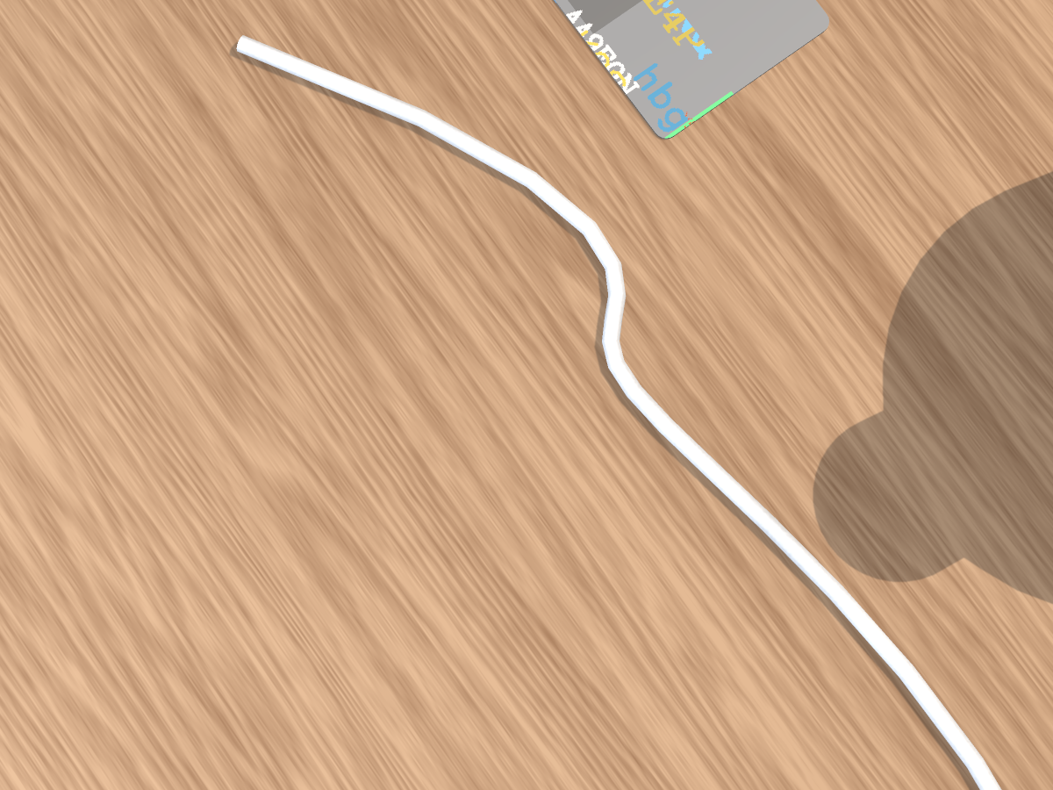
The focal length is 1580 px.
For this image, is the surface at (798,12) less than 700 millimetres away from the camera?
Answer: Yes
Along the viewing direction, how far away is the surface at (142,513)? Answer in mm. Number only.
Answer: 382
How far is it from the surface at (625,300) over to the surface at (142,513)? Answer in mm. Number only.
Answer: 128
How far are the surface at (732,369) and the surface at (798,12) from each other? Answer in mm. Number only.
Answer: 94
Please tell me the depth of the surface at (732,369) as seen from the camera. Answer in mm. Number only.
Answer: 388
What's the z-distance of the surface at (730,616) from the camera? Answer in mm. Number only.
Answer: 378
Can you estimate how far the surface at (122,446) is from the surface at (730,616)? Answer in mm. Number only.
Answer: 153
